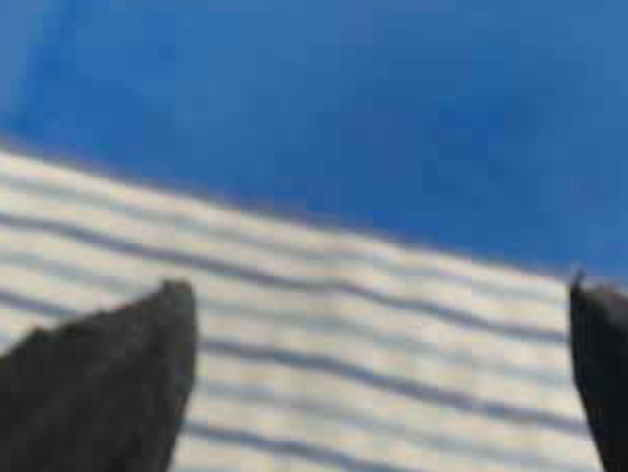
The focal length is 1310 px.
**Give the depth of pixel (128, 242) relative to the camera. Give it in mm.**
Roughly 407 millimetres.

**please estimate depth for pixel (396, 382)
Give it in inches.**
It's 14.8 inches away.

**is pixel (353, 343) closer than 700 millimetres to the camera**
yes

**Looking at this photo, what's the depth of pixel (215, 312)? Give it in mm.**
Somewhere near 392 millimetres.

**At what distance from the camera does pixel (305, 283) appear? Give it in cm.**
It's 40.1 centimetres away.

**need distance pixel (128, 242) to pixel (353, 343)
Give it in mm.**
I get 78 millimetres.

